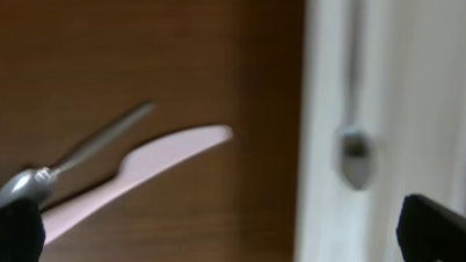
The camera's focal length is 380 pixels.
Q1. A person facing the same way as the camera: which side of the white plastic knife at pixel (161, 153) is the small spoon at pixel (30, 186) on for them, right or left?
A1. Left

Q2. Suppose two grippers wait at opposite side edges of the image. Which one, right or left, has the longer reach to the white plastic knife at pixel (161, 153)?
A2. Right

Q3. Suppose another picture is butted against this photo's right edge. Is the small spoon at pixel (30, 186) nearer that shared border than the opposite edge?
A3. No

